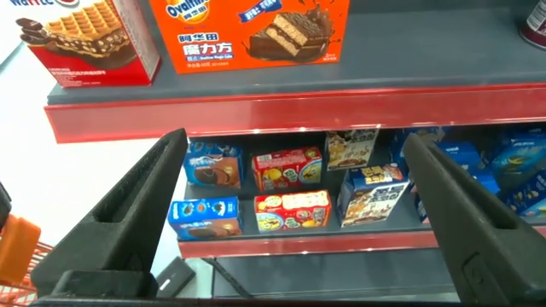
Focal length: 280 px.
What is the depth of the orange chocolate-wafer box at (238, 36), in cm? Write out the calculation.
Actual span ≈ 17.3 cm
Edges: (163, 36), (344, 36)
Span in the image = 344 - 163 = 181 px
Depth = focal length · actual span / span in the image = 280 · 17.3 / 181 = 26.8 cm
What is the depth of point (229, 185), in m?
0.660
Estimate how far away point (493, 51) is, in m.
0.300
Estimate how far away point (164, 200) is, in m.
0.105
